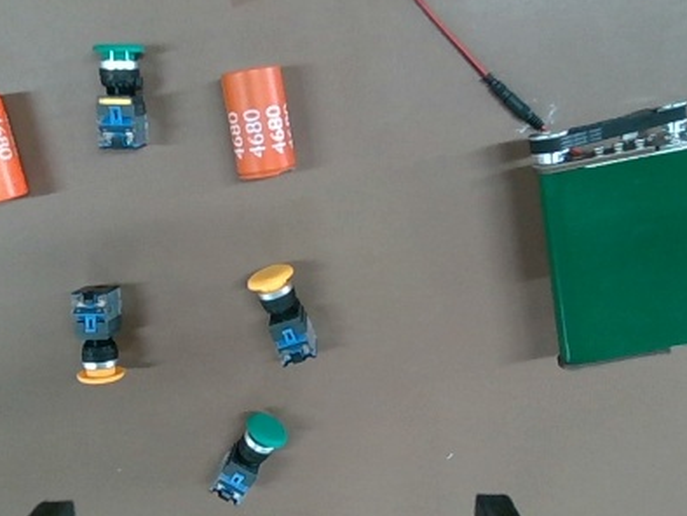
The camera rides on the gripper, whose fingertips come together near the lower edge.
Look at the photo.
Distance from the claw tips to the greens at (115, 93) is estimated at 41.6 cm.
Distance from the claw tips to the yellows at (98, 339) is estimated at 42.4 cm.
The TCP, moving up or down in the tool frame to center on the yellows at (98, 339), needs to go 3.7 cm down.
